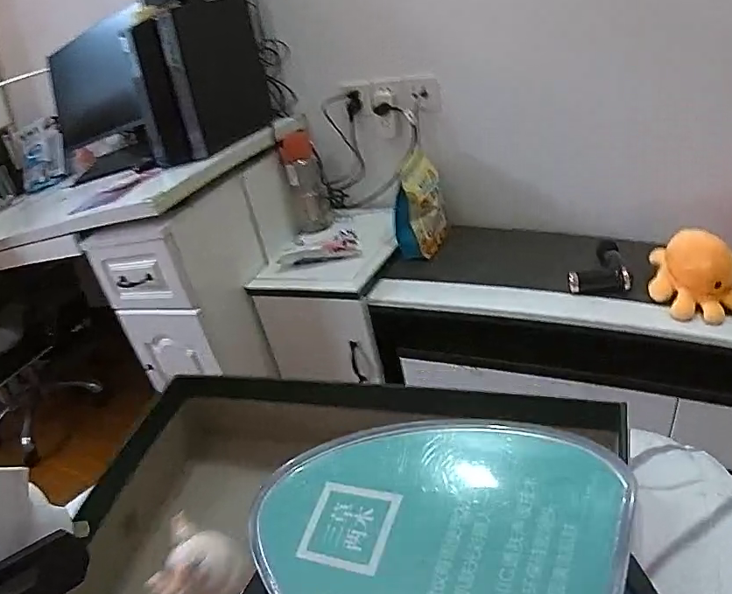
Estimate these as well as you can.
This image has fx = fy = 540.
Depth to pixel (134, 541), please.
Roughly 28.4cm.
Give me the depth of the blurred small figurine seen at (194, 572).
Roughly 21.7cm.
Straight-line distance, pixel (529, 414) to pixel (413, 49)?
Roughly 110.5cm.
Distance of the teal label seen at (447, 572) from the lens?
Roughly 7.3cm.
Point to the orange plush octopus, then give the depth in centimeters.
(697, 273), 83.5cm
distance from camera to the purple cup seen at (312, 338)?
Not in frame.
